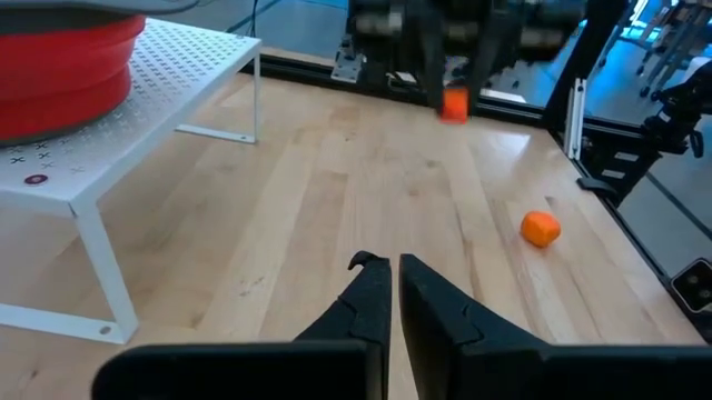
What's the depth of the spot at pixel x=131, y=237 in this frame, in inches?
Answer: 13.3 in
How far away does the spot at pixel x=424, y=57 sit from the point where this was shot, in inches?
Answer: 11.4 in
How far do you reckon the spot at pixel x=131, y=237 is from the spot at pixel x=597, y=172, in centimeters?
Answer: 83.5 cm
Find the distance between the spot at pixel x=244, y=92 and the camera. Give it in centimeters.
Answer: 62.3 cm
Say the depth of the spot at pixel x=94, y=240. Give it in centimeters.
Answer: 19.8 cm
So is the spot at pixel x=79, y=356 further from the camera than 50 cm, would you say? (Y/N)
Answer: N
